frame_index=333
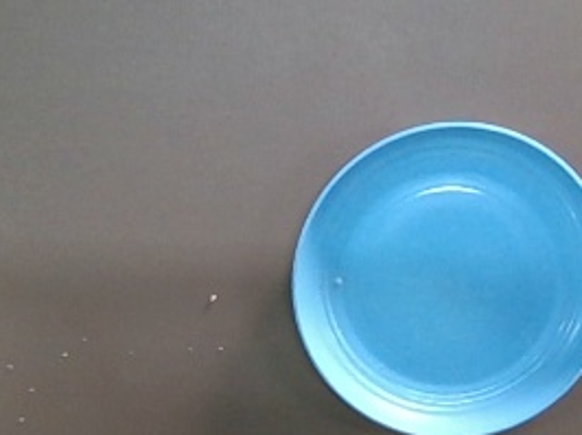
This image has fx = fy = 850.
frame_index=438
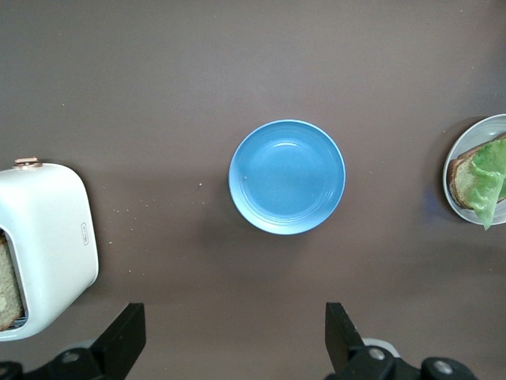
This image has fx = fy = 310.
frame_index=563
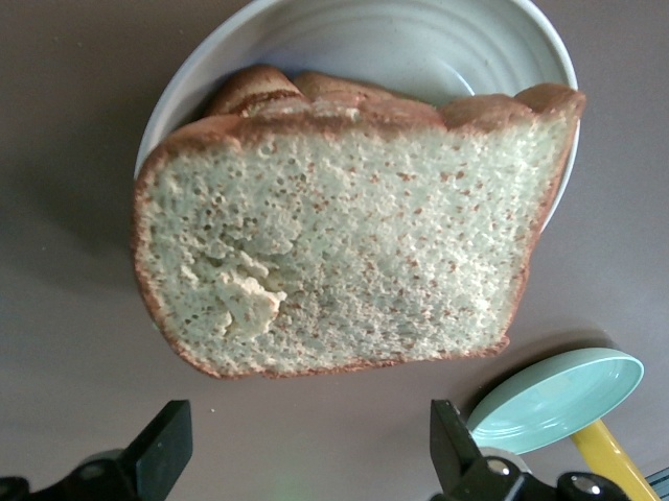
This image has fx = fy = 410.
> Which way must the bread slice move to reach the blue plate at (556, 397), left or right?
Right
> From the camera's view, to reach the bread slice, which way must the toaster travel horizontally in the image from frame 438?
Right
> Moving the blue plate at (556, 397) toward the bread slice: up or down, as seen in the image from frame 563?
Up
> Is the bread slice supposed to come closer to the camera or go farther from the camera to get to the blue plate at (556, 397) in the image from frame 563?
Farther
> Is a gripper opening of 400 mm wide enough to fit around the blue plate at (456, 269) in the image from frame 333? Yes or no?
Yes
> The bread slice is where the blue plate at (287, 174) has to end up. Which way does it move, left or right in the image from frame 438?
Right
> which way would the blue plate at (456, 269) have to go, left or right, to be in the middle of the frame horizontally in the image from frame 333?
Left
